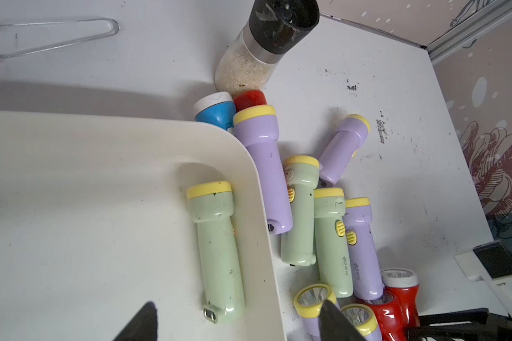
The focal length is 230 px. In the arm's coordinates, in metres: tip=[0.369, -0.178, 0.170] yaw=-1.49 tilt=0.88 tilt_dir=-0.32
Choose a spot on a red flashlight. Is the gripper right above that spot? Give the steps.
Red flashlight: at (399, 278)
Where the gripper would land: (170, 282)
Error right in the picture ≈ 0.284 m
Error up in the picture ≈ -0.004 m
Picture right, in the arm's axes = (cos(yaw), sin(yaw)) = (cos(-1.49), sin(-1.49)) = (0.081, -0.997)
Picture up, in the arm's axes = (-sin(yaw), cos(yaw)) = (0.997, 0.081)
Move = error right × picture right + error up × picture up = 0.284 × (0.081, -0.997) + (-0.004) × (0.997, 0.081) = (0.019, -0.283) m
Goal = tip + move = (0.369, -0.178) + (0.019, -0.283) = (0.388, -0.461) m
Length of the move = √(0.019² + (-0.283)²) = 0.284 m
Lined up (within 0.02 m)? 0.284 ≥ 0.02, so no
